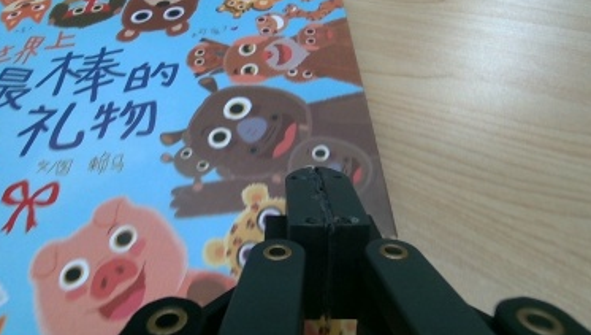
[request] What's the z-distance of the surface at (520, 254) from the camera?
[a] 2.3 inches [b] 4.9 inches [c] 10.1 inches [d] 1.1 inches
[reply] b
[request] What's the distance to the surface at (217, 184) from the camera position?
[a] 9.6 inches [b] 2.5 inches [c] 4.9 inches [d] 1.3 inches
[reply] c
[request] How far away from the viewer does the surface at (420, 107) sit?
[a] 6.5 inches [b] 3.2 inches [c] 26.4 inches [d] 13.1 inches
[reply] a
[request] What's the distance to the surface at (434, 108) from the camera position?
[a] 3.1 inches [b] 6.4 inches
[reply] b
